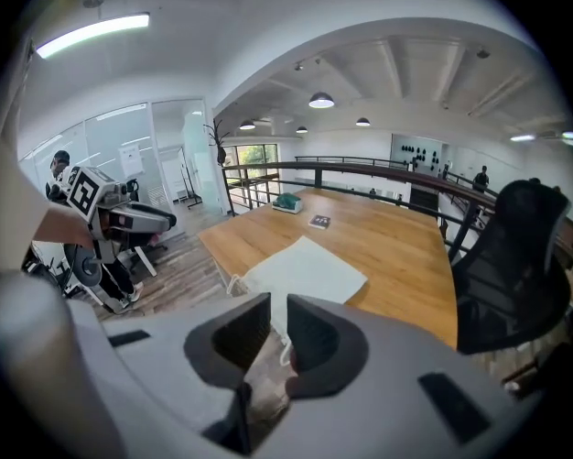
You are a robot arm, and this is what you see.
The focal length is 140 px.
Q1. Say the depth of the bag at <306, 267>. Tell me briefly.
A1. Its depth is about 385 mm.

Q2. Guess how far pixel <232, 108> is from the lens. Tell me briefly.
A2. It's roughly 3752 mm from the lens.

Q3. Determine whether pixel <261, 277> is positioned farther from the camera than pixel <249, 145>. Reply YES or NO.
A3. NO

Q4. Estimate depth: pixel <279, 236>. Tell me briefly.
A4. The camera is 567 mm from pixel <279, 236>.

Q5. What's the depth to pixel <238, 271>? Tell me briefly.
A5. Maybe 407 mm.

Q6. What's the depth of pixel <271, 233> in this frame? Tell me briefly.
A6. Somewhere near 593 mm.

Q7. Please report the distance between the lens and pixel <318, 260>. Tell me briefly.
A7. 404 mm, roughly.

